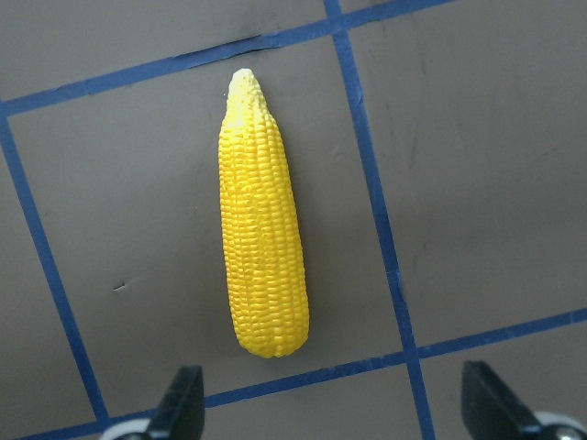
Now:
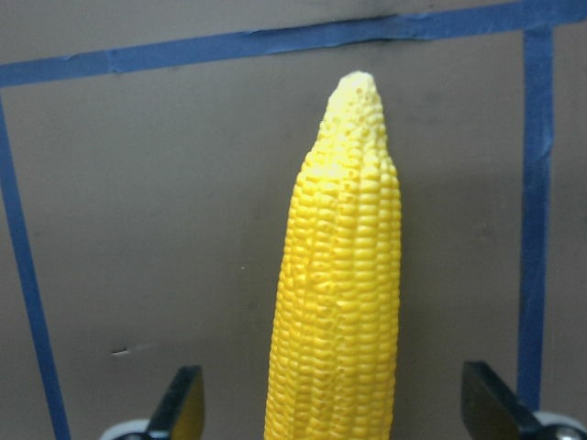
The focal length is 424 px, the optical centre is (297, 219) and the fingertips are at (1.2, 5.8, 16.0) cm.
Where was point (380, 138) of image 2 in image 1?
[261, 103]
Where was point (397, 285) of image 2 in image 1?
[289, 186]
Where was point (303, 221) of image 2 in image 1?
[226, 155]
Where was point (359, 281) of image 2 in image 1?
[264, 182]
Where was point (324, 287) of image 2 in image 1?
[245, 189]
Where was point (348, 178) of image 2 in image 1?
[246, 125]
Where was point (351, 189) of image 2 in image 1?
[250, 131]
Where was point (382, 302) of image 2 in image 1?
[280, 193]
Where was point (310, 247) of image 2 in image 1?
[233, 169]
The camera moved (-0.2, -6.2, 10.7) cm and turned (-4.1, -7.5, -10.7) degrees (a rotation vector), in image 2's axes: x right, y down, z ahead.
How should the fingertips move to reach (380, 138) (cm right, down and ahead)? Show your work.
Same point in image 1: (261, 103)
Lens distortion: small
With the camera's turn undone = (261, 103) rotated by (4.1, 7.5, 10.7) degrees = (342, 70)
Parallax in y = 70 − 138 = -68 px
Pixels from centre = 70 − 219 = -149 px
Depth = (focal length × move down − pixels from centre × move ahead) / parallax = (424 × (-6.2) − (-149) × 10.7) / (-68) = (-2628.8 − (-1594.3)) / (-68) = -1034.5 / (-68) = 15.2 cm
Right of the camera = (x − centre x) × depth / focal length = (380 − 297) × 15.2 / 424 = 3.0 cm
Down from the camera = (y − centre y) × depth / focal length = (138 − 219) × 15.2 / 424 = -2.9 cm
Offset = (right, down, depth) − fingertips = (3.0, -2.9, 15.2) − (1.2, 5.8, 16.0) = (1.8, -8.7, -0.8) cm
Between the fingers? no
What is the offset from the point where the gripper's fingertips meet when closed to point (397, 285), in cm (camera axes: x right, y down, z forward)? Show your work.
Same point in image 1: (289, 186)
Lens distortion: small
With the camera's turn undone = (289, 186) rotated by (4.1, 7.5, 10.7) degrees = (354, 159)
Parallax in y = 159 − 285 = -126 px
Pixels from centre = 159 − 219 = -60 px
Depth = (focal length × move down − pixels from centre × move ahead) / parallax = (424 × (-6.2) − (-60) × 10.7) / (-126) = (-2628.8 − (-642)) / (-126) = -1986.8 / (-126) = 15.8 cm
Right of the camera = (x − centre x) × depth / focal length = (397 − 297) × 15.8 / 424 = 3.7 cm
Down from the camera = (y − centre y) × depth / focal length = (285 − 219) × 15.8 / 424 = 2.5 cm
Offset = (right, down, depth) − fingertips = (3.7, 2.5, 15.8) − (1.2, 5.8, 16.0) = (2.5, -3.3, -0.2) cm
Between the fingers? no
